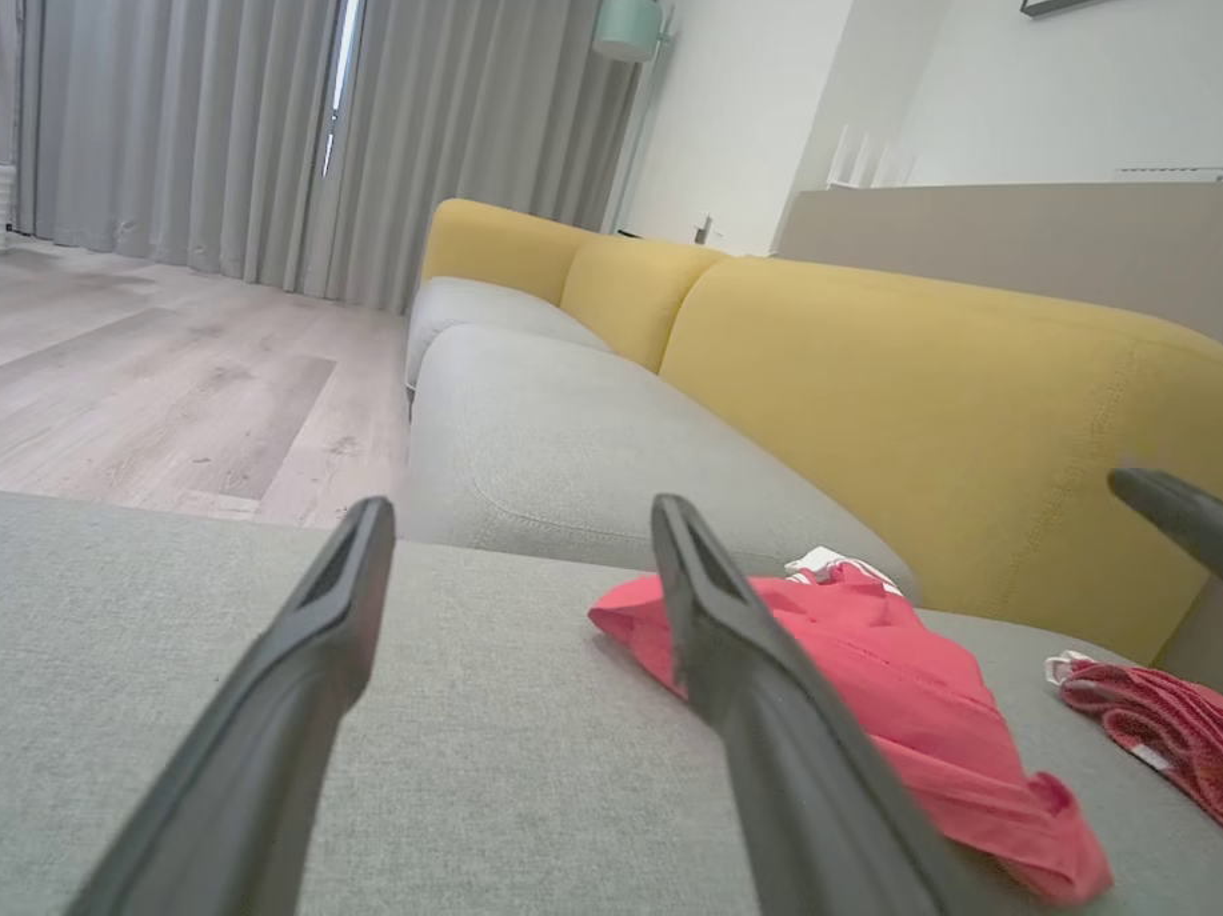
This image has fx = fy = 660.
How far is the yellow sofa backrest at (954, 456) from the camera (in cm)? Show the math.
Physical size ≈ 40.2 cm
Edge pixels: (921, 586), (997, 290)
Apparent size = √((997 - 921)² + (586 - 290)²) = 306 px
Depth = focal length × physical size / apparent size = 660 × 40.2 / 306 = 86.7 cm
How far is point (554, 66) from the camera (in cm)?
327.6
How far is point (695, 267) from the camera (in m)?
1.70
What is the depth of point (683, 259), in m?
1.75
